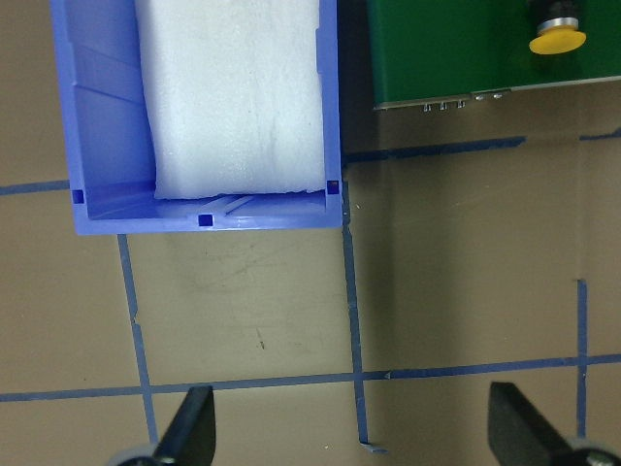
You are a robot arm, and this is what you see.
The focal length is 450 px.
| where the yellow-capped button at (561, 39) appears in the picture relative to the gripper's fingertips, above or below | above |
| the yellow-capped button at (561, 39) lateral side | right |
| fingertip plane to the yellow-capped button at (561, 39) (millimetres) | 210 |
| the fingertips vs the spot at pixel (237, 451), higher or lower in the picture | higher |
